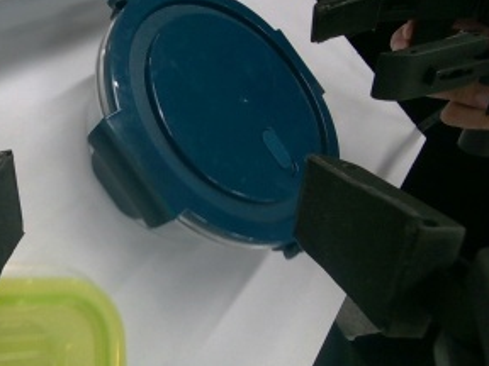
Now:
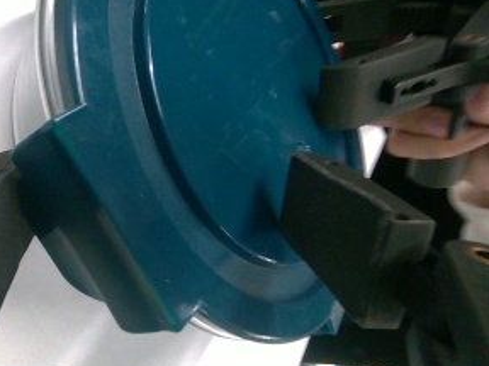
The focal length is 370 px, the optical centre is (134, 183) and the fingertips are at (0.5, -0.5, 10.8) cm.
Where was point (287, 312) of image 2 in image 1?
[257, 226]
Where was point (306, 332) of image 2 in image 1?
[274, 241]
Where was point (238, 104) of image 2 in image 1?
[214, 107]
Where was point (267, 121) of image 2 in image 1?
[238, 116]
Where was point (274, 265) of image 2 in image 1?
[244, 198]
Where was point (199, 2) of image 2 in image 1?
[183, 55]
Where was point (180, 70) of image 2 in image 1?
[171, 90]
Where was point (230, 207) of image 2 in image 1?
[211, 164]
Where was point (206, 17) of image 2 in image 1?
[189, 61]
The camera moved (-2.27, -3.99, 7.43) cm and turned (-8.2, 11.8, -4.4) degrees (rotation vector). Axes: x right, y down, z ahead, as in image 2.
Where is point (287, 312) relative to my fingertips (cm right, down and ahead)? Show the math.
In image 1: (257, 226)
Lens distortion: small
With the camera's turn undone = (257, 226) rotated by (8.2, -11.8, 4.4) degrees = (175, 178)
Parallax in y = 178 − 312 = -134 px
Pixels from centre = 178 − 183 = -5 px
Depth = (focal length × move down − pixels from centre × move ahead) ÷ parallax = (370 × (-3.99) − (-5) × 7.43) ÷ (-134) = (-1476.3 − (-37.15)) ÷ (-134) = -1439.15 ÷ (-134) = 10.7 cm
Right of the camera = (x − centre x) × depth ÷ focal length = (287 − 134) × 10.7 ÷ 370 = 4.4 cm
Down from the camera = (y − centre y) × depth ÷ focal length = (312 − 183) × 10.7 ÷ 370 = 3.7 cm
Offset = (right, down, depth) − fingertips = (4.4, 3.7, 10.7) − (0.5, -0.5, 10.8) = (3.9, 4.2, -0.1) cm
Is that point where the fingertips would close? no
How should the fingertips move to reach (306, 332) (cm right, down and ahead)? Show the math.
In image 1: (274, 241)
Lens distortion: small
With the camera's turn undone = (274, 241) rotated by (8.2, -11.8, 4.4) degrees = (188, 193)
Parallax in y = 193 − 332 = -139 px
Pixels from centre = 193 − 183 = 10 px
Depth = (focal length × move down − pixels from centre × move ahead) ÷ parallax = (370 × (-3.99) − 10 × 7.43) ÷ (-139) = (-1476.3 − 74.3) ÷ (-139) = -1550.6 ÷ (-139) = 11.2 cm
Right of the camera = (x − centre x) × depth ÷ focal length = (306 − 134) × 11.2 ÷ 370 = 5.2 cm
Down from the camera = (y − centre y) × depth ÷ focal length = (332 − 183) × 11.2 ÷ 370 = 4.5 cm
Offset = (right, down, depth) − fingertips = (5.2, 4.5, 11.2) − (0.5, -0.5, 10.8) = (4.7, 5.0, 0.4) cm
Is that point where the fingertips would close? no
